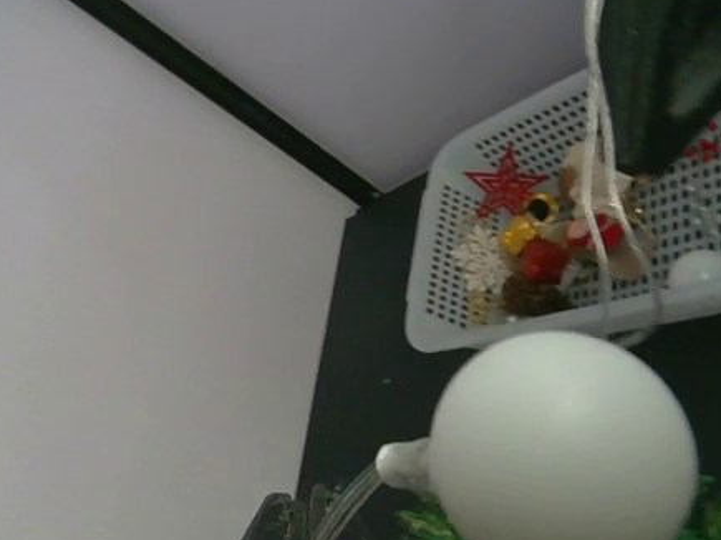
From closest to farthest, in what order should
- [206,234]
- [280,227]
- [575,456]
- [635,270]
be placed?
1. [575,456]
2. [635,270]
3. [206,234]
4. [280,227]

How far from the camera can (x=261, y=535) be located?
0.08 metres

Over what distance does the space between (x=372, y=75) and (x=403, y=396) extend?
1.420ft

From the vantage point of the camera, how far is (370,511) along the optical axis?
71.6cm

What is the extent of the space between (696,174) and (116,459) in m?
0.65

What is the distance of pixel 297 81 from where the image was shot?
920 mm

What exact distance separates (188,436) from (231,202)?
1.080 ft

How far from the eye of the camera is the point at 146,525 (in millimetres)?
683

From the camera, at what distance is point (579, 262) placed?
650 mm

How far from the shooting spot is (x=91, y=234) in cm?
73.8

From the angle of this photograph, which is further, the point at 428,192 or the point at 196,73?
the point at 196,73

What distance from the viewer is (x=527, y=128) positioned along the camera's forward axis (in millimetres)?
701

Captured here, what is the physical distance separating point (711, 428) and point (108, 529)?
0.57 m

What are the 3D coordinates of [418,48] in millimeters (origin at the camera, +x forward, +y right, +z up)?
(852, 72, 281)

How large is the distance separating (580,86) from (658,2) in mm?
512

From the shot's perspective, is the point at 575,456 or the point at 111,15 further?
the point at 111,15

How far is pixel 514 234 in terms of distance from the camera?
2.243 ft

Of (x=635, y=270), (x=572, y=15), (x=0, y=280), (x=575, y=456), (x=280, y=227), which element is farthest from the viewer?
(x=280, y=227)

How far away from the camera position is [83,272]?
28.25 inches

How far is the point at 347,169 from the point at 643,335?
1.928ft

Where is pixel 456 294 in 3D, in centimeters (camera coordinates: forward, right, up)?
(69.5, 10.0, -2.6)

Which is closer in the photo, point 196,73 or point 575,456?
point 575,456

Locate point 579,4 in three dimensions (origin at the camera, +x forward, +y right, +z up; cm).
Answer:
(77.4, 24.7, 30.2)
